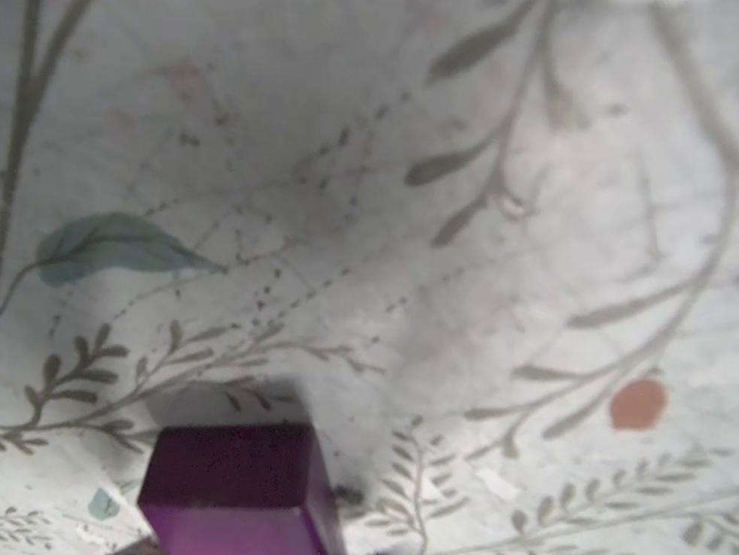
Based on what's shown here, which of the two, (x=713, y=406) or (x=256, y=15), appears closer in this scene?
(x=256, y=15)

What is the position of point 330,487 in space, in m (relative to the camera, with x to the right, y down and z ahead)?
(-0.008, 0.036, 0.094)

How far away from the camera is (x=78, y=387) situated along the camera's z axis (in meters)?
0.080

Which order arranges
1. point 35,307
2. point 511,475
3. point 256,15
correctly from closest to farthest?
1. point 256,15
2. point 35,307
3. point 511,475

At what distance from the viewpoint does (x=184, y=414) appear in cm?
8.4

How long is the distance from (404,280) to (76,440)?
0.232 feet

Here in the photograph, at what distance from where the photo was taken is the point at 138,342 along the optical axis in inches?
2.91

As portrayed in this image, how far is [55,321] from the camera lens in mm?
71

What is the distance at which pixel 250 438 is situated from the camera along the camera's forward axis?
84 mm

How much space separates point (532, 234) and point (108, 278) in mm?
56

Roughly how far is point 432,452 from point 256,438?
1.18 inches

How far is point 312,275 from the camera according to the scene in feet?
0.221

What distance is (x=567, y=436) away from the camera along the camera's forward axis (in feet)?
0.285

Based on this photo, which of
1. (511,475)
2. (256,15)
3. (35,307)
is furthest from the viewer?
(511,475)

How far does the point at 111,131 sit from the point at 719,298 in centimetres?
7.5

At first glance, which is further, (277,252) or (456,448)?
(456,448)

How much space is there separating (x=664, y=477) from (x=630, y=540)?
0.74 inches

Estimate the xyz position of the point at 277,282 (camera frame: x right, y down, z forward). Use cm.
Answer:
(-1.3, 0.1, 6.8)

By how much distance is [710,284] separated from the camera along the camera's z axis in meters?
0.070

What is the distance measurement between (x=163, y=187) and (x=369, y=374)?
40 mm

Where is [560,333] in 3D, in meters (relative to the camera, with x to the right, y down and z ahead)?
(0.024, 0.007, 0.074)

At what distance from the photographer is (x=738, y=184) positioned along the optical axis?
6.2 cm

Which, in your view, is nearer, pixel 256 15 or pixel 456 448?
pixel 256 15
